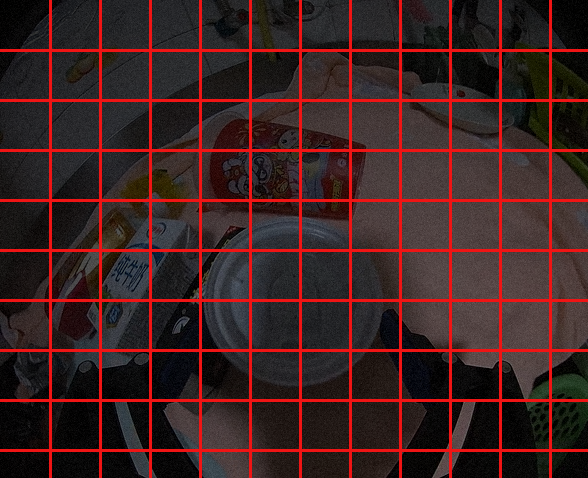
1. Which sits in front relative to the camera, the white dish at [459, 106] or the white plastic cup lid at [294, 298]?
white plastic cup lid
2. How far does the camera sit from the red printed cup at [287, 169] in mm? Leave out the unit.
137
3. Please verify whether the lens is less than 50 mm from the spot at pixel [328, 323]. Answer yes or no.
no
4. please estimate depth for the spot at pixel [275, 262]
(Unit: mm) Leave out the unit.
126
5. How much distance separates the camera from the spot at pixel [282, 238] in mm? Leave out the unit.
128
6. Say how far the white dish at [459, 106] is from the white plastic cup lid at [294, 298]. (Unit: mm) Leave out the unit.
404
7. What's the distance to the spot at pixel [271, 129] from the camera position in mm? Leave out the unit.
143
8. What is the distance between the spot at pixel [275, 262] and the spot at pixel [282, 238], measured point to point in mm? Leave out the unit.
14
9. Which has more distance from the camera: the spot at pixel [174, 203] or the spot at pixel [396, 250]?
spot at pixel [174, 203]
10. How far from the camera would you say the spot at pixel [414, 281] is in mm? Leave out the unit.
126
